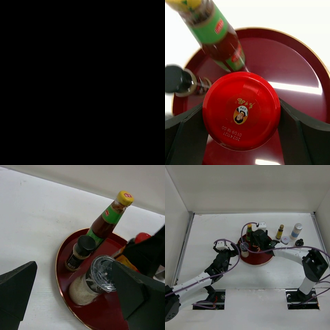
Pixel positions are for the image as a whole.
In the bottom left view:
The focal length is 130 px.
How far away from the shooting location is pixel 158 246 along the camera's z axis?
0.654 ft

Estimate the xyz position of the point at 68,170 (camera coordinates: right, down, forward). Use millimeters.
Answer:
(-56, -300, 519)

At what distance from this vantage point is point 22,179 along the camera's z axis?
1.522 ft

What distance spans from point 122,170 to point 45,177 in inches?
12.17

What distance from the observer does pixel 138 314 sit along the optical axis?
0.278 ft

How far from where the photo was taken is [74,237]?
398 millimetres

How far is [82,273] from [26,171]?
438mm

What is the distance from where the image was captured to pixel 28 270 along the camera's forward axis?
0.409 ft

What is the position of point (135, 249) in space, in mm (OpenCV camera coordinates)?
(92, 3, 234)

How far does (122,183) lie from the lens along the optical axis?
1.933 feet

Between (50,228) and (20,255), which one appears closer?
(20,255)

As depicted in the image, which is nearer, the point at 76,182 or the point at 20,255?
the point at 20,255

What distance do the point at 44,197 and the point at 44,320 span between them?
0.378 metres

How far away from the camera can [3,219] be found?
0.350m

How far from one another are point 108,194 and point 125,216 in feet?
0.436

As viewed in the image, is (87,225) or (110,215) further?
(87,225)

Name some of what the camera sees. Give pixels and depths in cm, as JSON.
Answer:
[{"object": "shaker", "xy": [96, 280], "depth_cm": 20.3}, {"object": "small black-capped jar", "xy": [79, 251], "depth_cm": 27.3}]

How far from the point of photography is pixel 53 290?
0.993 feet
